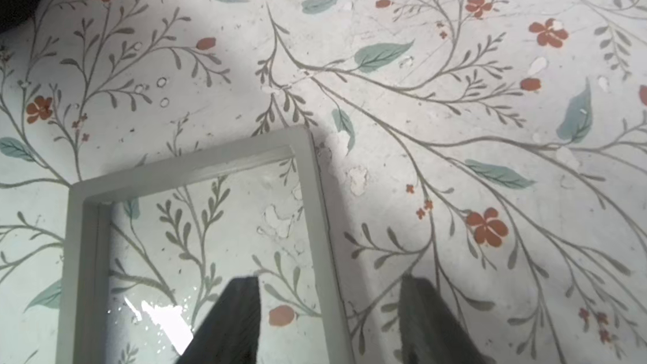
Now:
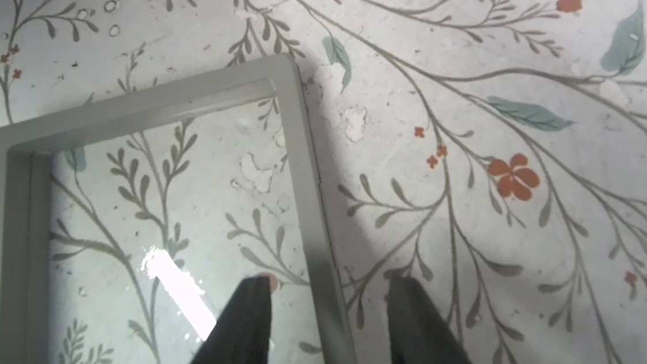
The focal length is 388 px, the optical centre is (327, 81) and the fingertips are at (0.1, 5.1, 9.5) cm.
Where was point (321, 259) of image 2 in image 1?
[330, 294]
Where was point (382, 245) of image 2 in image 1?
[379, 283]
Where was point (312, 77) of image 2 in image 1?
[323, 142]
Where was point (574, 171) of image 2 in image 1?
[536, 223]
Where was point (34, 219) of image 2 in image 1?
[99, 258]
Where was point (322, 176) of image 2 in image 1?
[330, 225]
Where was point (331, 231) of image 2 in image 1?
[338, 271]
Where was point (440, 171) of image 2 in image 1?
[427, 221]
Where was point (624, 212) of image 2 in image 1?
[578, 257]
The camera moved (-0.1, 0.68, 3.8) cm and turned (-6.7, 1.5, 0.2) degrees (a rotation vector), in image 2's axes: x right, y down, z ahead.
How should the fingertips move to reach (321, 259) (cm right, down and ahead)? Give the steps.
Match in image 1: (330, 294)
Lens distortion: small, but non-square pixels can throw off triangulation
Estimated depth ≈ 12.1 cm
Right of the camera ≈ -0.2 cm
Down from the camera ≈ 5.2 cm
From the fingertips = (right, down, depth) - fingertips = (-0.2, 5.2, 12.1) - (0.1, 5.1, 9.5) = (-0.3, 0.1, 2.6) cm
Would closing now pinch that exact spot? no
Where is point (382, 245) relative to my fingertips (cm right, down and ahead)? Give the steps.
Match in image 1: (379, 283)
Lens distortion: small, but non-square pixels can throw off triangulation
Estimated depth ≈ 13.2 cm
Right of the camera ≈ 1.9 cm
Down from the camera ≈ 5.2 cm
From the fingertips = (right, down, depth) - fingertips = (1.9, 5.2, 13.2) - (0.1, 5.1, 9.5) = (1.8, 0.1, 3.7) cm
Would closing now pinch that exact spot? no
